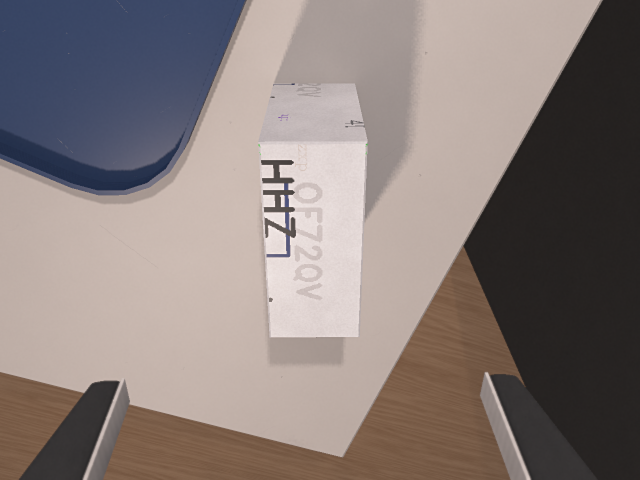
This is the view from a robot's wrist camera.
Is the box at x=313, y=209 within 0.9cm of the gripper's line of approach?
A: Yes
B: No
B
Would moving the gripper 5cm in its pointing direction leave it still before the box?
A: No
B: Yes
B
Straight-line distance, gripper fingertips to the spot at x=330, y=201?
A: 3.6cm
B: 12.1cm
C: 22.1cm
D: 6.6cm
B
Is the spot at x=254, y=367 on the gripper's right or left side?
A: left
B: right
A
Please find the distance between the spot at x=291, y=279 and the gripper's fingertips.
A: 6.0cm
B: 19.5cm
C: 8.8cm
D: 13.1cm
D
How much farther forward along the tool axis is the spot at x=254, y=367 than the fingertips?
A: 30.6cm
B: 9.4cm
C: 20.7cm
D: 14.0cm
C
